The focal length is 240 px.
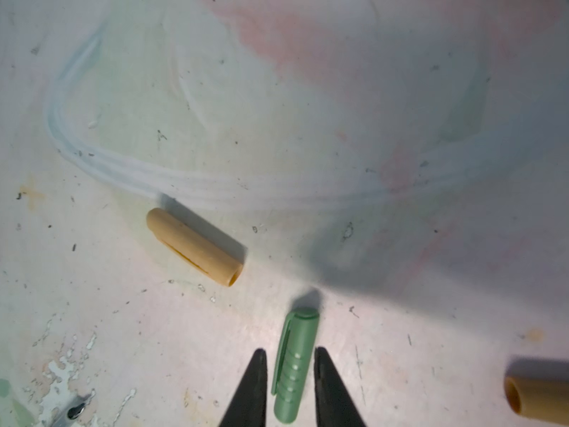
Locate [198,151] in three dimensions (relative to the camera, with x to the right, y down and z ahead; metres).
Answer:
(-0.046, -0.030, 0.130)

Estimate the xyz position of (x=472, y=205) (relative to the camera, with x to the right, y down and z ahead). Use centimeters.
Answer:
(7.7, -0.3, 9.8)

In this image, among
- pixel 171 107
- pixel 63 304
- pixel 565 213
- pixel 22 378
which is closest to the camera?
pixel 565 213

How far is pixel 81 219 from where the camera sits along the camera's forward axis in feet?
0.52

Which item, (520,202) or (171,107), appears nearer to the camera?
(520,202)

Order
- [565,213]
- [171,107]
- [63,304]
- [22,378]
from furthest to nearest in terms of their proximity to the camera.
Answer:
1. [22,378]
2. [63,304]
3. [171,107]
4. [565,213]

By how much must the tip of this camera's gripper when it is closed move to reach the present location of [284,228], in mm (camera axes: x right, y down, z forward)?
(0, -47, 29)

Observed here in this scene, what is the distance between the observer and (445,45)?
96mm

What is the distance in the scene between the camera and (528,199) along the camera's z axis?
93mm

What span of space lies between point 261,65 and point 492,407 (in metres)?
0.18

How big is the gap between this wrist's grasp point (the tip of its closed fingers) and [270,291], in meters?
0.04

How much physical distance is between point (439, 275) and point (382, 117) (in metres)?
0.07

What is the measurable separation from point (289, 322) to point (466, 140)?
109 mm

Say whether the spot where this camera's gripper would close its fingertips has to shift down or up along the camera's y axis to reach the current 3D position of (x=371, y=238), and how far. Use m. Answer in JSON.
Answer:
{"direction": "up", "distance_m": 0.043}

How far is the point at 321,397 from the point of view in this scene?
7.1 centimetres

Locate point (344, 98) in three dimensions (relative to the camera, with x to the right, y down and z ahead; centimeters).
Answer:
(2.6, -4.7, 10.8)

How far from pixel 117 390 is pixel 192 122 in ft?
0.60

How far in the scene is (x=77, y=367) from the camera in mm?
177

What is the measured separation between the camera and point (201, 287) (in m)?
0.14

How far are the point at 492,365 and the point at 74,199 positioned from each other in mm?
246

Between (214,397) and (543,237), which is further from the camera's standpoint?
(214,397)

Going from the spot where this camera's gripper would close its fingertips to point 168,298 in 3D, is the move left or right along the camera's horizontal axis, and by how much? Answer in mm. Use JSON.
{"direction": "left", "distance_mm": 72}

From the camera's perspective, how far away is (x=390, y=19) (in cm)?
10.0

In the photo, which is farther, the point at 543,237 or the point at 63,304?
the point at 63,304

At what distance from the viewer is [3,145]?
6.76 inches

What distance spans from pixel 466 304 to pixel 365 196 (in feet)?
0.20

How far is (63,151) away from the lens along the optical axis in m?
0.16
